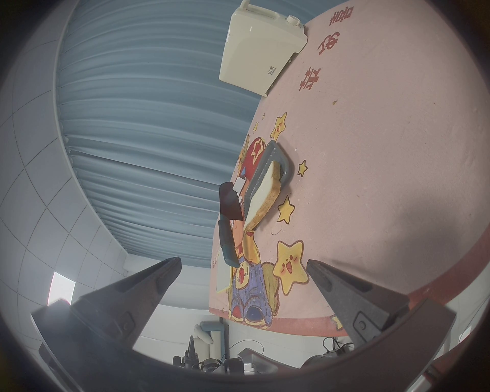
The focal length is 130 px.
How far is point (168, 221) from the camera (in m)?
1.719
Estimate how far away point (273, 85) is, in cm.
30.8
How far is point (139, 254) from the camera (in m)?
2.758
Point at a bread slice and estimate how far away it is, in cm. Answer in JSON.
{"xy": [268, 192], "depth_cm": 16.4}
